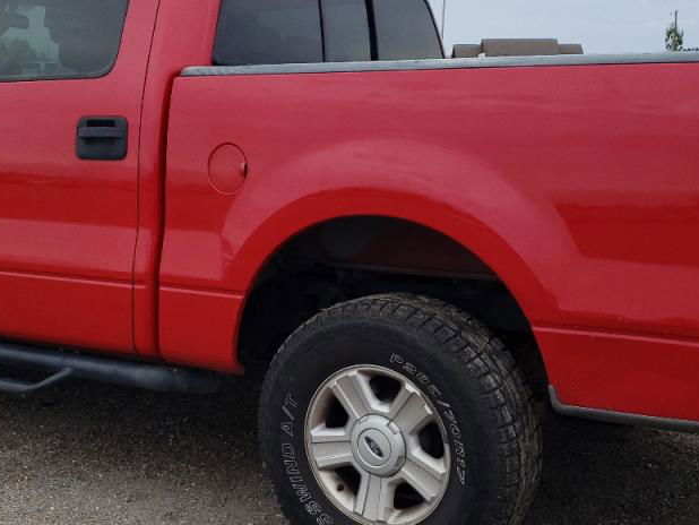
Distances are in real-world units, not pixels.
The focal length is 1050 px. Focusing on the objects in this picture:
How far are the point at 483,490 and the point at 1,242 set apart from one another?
191 centimetres

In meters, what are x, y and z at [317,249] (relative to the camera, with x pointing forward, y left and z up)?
(3.34, 0.10, 0.04)

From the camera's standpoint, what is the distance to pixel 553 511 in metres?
3.62

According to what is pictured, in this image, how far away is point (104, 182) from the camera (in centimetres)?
339

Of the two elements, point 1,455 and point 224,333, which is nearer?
point 224,333

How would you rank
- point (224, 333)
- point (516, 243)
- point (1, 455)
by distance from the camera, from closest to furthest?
point (516, 243), point (224, 333), point (1, 455)

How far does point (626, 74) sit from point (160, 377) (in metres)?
1.75

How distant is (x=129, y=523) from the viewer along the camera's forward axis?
3460 mm

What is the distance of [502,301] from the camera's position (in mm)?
3224

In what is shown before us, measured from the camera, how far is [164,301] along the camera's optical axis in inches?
131

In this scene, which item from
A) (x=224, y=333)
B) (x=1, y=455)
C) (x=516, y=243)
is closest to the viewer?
(x=516, y=243)

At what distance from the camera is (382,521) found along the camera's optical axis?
2990 mm

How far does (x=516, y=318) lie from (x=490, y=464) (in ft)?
1.87

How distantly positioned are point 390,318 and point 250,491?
45.7 inches

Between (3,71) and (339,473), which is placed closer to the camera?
(339,473)

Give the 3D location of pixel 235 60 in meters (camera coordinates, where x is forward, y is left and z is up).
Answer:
(3.52, 0.38, 0.67)

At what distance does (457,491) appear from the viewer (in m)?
2.83

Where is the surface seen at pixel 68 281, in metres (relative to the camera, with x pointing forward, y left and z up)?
(3.51, 0.94, -0.06)

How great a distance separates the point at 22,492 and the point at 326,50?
1.97 metres

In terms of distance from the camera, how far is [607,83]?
2.61 meters

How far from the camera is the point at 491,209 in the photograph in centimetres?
277

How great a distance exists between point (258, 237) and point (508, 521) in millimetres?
1084
